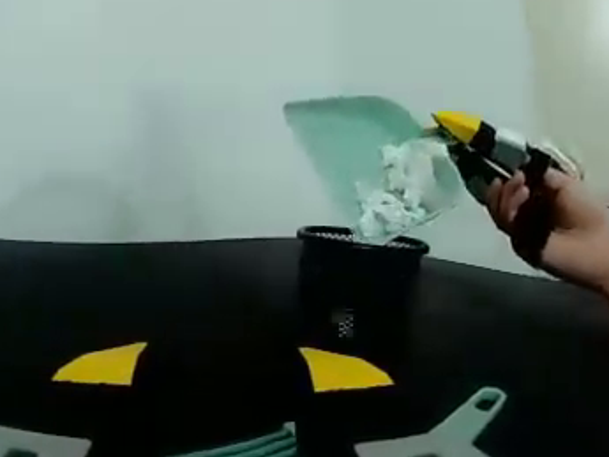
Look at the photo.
Say whether the spot at pixel column 373, row 16 sits closer to the lens than the spot at pixel column 511, row 194 does.
A) Yes
B) No
B
Tell me if the pale green plastic dustpan at column 357, row 143 is beyond 20 cm from the camera.
A) No
B) Yes
B
Length of the straight line joining the crumpled white paper trash at column 399, row 191 and the pale green plastic dustpan at column 357, row 143?
A) 11.4 cm
B) 22.5 cm
C) 5.8 cm
C
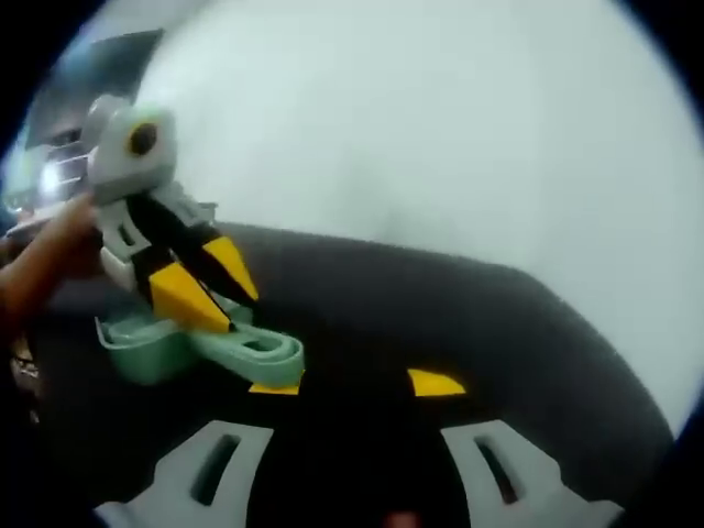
Say whether the spot at pixel column 242, row 92 sits closer to the lens than the black tabletop at column 495, row 318 does.
A) Yes
B) No
B
Tell me if the spot at pixel column 333, row 284 is beyond 20 cm from the camera.
A) No
B) Yes
B
Length of the straight line joining the black tabletop at column 495, row 318 and the spot at pixel column 530, row 266?
A) 22.8 cm
B) 40.8 cm
C) 73.3 cm
B
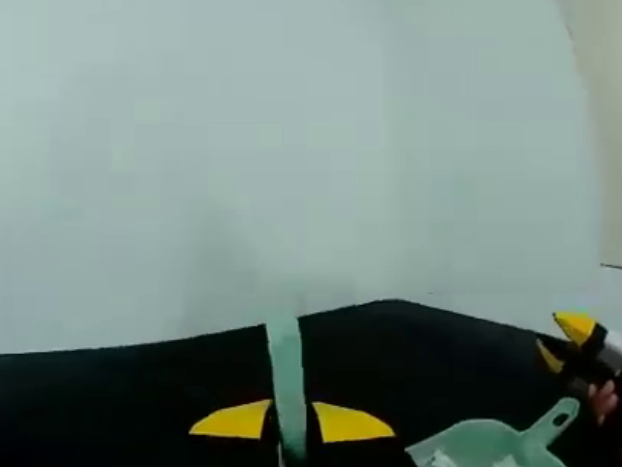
Say whether the thin pale-green broom handle at column 285, row 360 sits closer to the lens than the plain white wall at column 173, row 107 does.
A) Yes
B) No
A
Tell me if the spot at pixel column 89, row 179 is beyond 19 cm from the camera.
A) Yes
B) No
A
Length of the straight line joining the thin pale-green broom handle at column 285, row 360 and the plain white wall at column 173, row 107?
A) 7.3 cm
B) 55.7 cm
C) 28.3 cm
D) 14.4 cm
B
